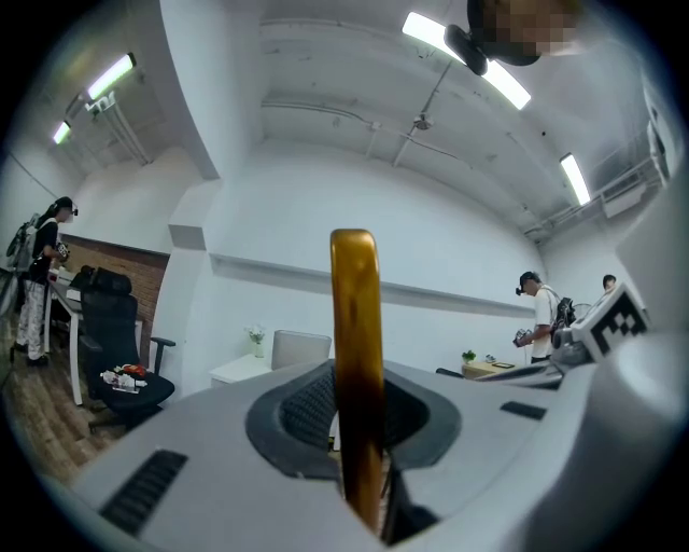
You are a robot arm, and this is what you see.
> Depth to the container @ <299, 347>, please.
about 87.5 centimetres
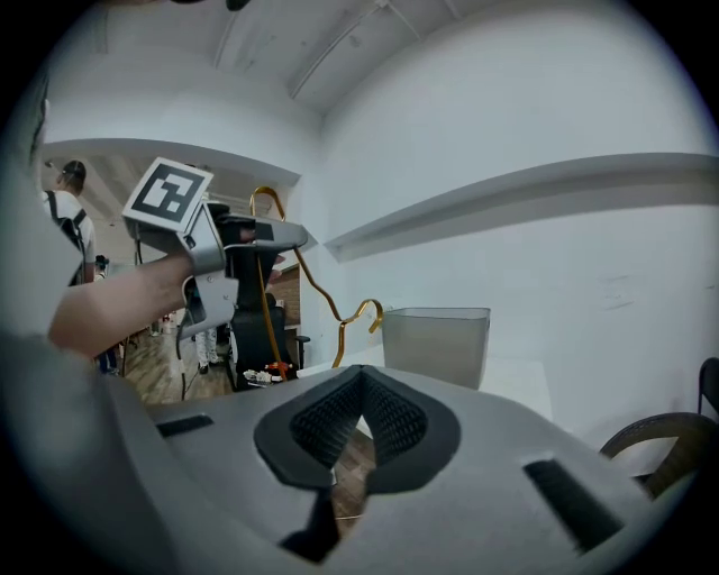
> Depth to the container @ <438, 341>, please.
about 44.6 centimetres
